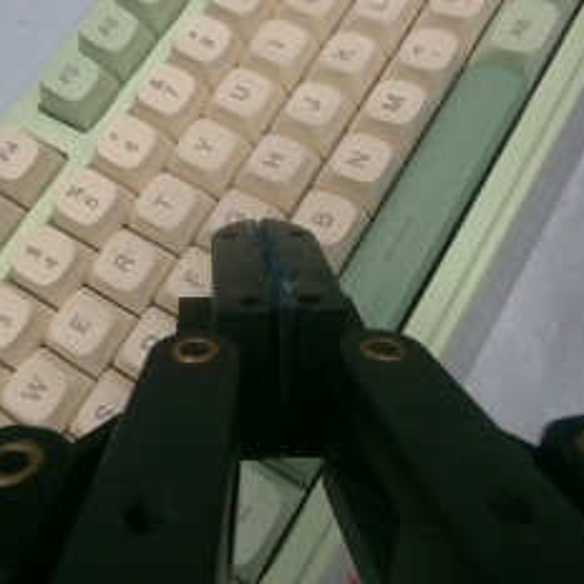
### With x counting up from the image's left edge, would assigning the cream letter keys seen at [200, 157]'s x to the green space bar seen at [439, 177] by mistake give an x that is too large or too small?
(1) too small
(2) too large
(1)

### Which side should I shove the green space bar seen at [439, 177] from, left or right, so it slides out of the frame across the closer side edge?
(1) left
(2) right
(1)

